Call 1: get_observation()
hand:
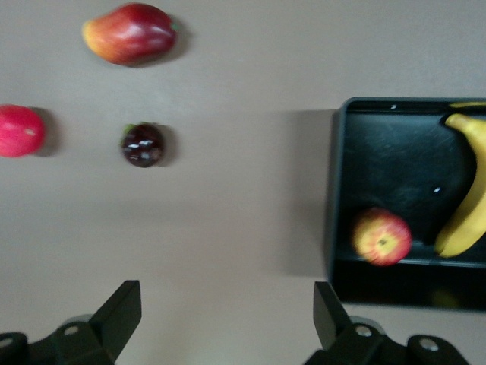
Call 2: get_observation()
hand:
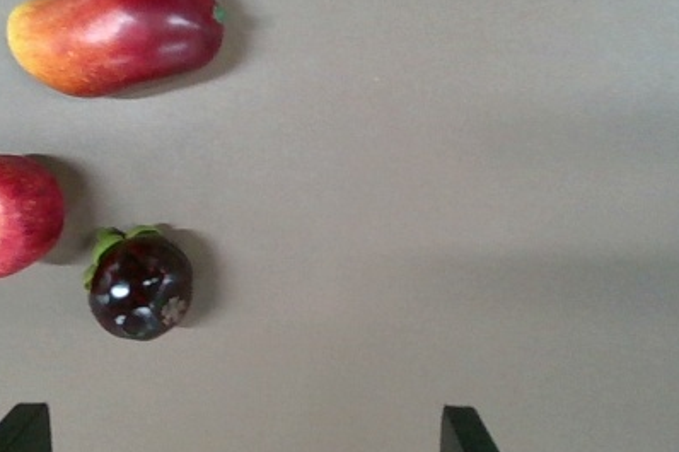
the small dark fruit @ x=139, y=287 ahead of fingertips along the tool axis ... 8 in.
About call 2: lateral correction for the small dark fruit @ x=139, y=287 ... Left.
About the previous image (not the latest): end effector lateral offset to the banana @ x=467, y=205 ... Right: 12 in.
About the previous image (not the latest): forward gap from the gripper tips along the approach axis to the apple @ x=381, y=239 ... 8 in.
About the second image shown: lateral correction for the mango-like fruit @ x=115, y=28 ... Left.
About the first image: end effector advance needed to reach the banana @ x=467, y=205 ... 9 in.
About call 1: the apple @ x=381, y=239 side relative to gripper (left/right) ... Right.
